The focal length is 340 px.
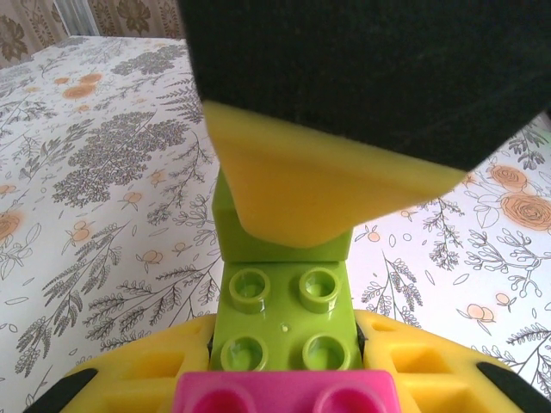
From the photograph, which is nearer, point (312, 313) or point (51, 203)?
point (312, 313)

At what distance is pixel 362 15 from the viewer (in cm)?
3.3

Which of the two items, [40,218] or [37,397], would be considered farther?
[40,218]

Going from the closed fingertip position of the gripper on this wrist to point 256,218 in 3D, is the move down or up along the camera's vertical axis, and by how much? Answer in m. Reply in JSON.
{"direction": "up", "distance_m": 0.032}

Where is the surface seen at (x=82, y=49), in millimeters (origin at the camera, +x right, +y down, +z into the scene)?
(-321, -258, 543)

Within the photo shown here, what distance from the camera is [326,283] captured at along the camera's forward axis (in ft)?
0.262

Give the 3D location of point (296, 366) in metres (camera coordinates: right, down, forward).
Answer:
(0.004, 0.032, 0.067)

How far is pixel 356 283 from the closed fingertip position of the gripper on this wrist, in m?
0.119

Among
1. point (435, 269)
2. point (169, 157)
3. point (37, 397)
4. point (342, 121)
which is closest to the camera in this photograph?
point (342, 121)

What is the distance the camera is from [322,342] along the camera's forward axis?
69mm

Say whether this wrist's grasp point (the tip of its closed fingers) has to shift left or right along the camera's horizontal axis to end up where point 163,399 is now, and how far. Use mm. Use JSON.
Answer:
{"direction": "left", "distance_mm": 21}

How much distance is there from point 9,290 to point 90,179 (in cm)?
11.1

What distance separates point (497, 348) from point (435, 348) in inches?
5.41

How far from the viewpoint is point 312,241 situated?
0.070 metres

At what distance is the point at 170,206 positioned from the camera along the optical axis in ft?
0.852

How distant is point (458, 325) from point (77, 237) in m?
0.253

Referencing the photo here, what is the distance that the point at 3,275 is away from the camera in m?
0.216

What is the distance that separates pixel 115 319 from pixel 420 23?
0.683ft

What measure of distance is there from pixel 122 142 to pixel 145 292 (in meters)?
0.187

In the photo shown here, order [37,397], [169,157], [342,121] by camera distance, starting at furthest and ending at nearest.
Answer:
[169,157] → [37,397] → [342,121]

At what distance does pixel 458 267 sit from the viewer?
0.209 metres

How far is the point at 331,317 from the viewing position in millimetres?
75

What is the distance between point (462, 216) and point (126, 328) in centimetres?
23.3

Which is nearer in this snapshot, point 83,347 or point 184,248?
point 83,347

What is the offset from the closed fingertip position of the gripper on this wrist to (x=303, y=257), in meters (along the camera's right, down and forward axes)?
(0.004, -0.022, -0.010)

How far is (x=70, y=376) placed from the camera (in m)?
0.061

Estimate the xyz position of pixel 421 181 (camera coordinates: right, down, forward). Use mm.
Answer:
(19, -3, 43)
